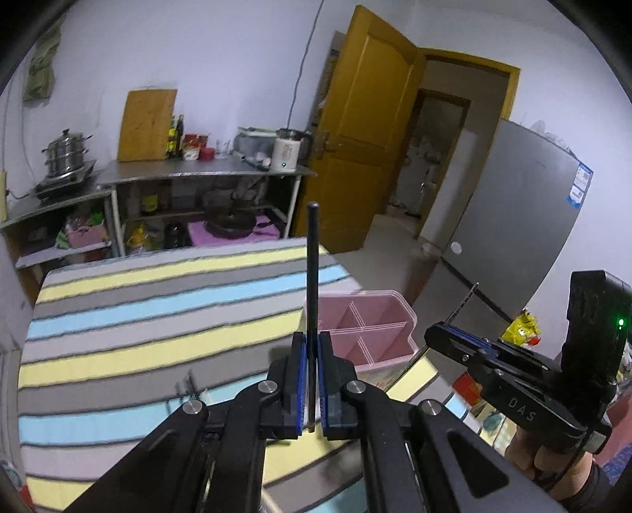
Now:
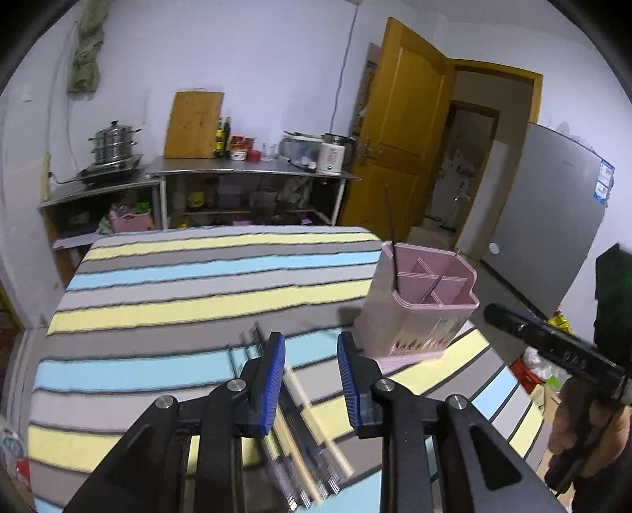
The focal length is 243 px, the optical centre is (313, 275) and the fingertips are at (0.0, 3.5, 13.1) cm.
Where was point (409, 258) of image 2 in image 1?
[337, 309]
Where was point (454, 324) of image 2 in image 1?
[388, 373]
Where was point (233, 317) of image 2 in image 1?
[169, 366]
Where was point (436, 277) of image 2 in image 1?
[367, 329]
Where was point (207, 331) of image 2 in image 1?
[147, 382]
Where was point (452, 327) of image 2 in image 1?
[387, 375]
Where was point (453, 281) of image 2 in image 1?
[387, 329]
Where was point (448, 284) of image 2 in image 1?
[382, 334]
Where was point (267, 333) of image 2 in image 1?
[199, 383]
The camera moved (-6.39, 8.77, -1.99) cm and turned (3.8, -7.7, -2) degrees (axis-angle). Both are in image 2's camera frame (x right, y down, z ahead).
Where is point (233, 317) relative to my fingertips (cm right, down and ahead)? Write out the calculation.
In image 1: (169, 366)
Lens distortion: too large to triangulate
Depth by eye ~ 33.2 cm
Right of the camera ~ -11.4 cm
Down from the camera ~ 6.0 cm
From the fingertips = (right, down, depth) - fingertips = (-11.4, 6.0, 33.2) - (0.0, 3.5, 13.1) = (-11.4, 2.5, 20.1) cm
If I closed now, would that point be between the fingertips? no
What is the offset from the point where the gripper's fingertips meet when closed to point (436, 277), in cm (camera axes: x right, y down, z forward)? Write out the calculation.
In image 1: (367, 329)
Lens distortion: small
Corrected for the turn = (367, 329) rotated by (-3.8, 7.7, 2) degrees = (402, 351)
Parallax in y = 351 - 277 = 74 px
Pixels from centre = 351 - 275 = 76 px
Depth = (focal length * move down - pixels from centre * move ahead) / parallax = (243 * 8.77 - 76 * (-1.99)) / 74 = (2131.11 - (-151.24)) / 74 = 2282.35 / 74 = 30.8 cm
Right of the camera ~ 17.2 cm
Down from the camera ~ 0.3 cm
From the fingertips = (right, down, depth) - fingertips = (17.2, 0.3, 30.8) - (0.0, 3.5, 13.1) = (17.2, -3.2, 17.7) cm
If I closed now, would that point be between the fingertips? no
